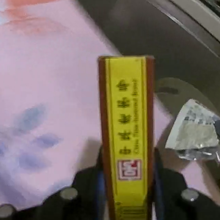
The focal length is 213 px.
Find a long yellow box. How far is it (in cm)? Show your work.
Location: (127, 128)
Edges: (103, 158), (153, 158)
Apparent span = 153 - 103 = 50 px
Real span ~ 2.1 cm
Depth = focal length * real span / apparent span = 213 * 2.1 / 50 = 8.9 cm
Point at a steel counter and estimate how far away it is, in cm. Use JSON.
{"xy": [159, 2], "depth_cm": 54.4}
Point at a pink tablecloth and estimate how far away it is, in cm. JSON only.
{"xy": [15, 81], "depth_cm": 23.7}
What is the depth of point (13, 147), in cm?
19.4
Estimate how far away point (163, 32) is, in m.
0.59
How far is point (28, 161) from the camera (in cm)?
19.6
